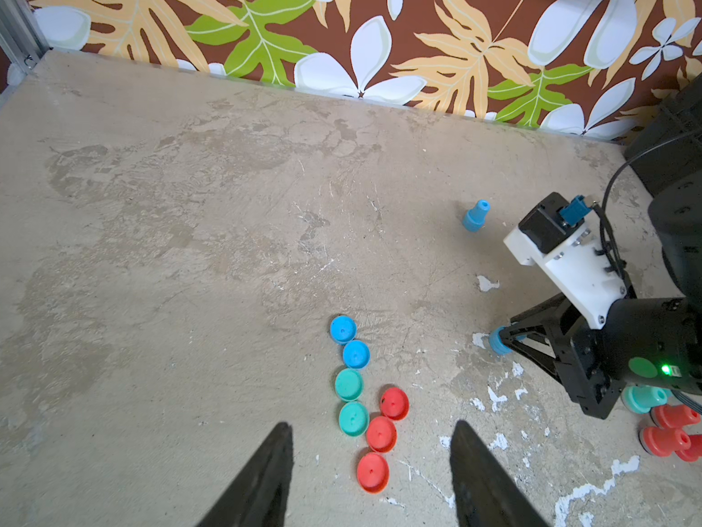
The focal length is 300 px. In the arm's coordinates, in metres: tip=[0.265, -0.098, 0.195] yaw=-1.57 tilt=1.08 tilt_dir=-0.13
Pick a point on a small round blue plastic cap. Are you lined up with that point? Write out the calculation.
Small round blue plastic cap: at (356, 351)
Going straight down, the gripper lands at: (320, 469)
Error right in the image ≈ 0.025 m
Error up in the image ≈ 0.090 m
Image right, in the arm's axes = (cos(yaw), sin(yaw)) = (cos(-1.57), sin(-1.57)) = (0.001, -1.000)
Image up, in the arm's axes = (-sin(yaw), cos(yaw)) = (1.000, 0.001)
Move = error right * image right + error up * image up = 0.025 * (0.001, -1.000) + 0.090 * (1.000, 0.001) = (0.090, -0.025) m
New position = tip + move = (0.265, -0.098) + (0.090, -0.025) = (0.355, -0.123) m
Distance to move = sqrt(0.090^2 + (-0.025)^2) = 0.093 m
Lined up (within 0.02 m)? 0.093 >= 0.02, so no
